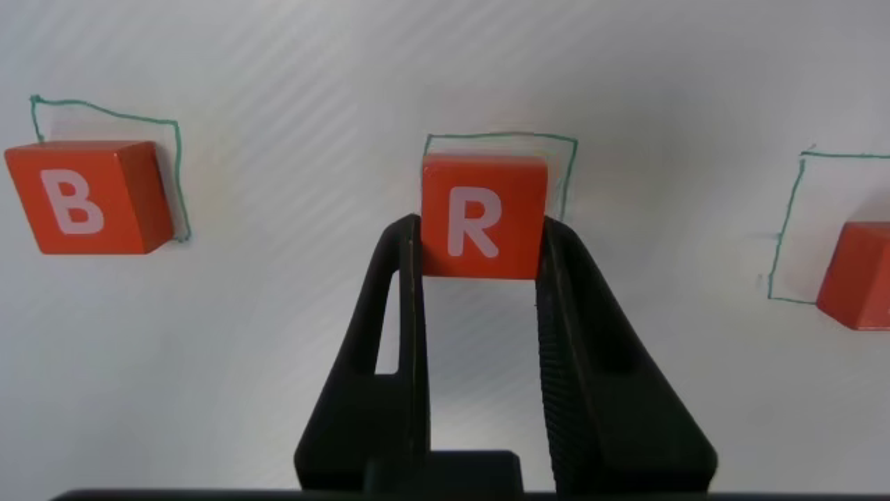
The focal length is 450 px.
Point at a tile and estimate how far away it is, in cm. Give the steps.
Pixel: (860, 276)
Edge pixels: (853, 219), (853, 329)
Span in pixels = 329 − 219 = 110 px
Real span ≈ 3.2 cm
Distance = focal length × real span ÷ span in pixels = 450 × 3.2 ÷ 110 = 13.1 cm
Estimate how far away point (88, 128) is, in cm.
12.4
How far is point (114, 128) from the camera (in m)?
0.12
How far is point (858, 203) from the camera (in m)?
0.13
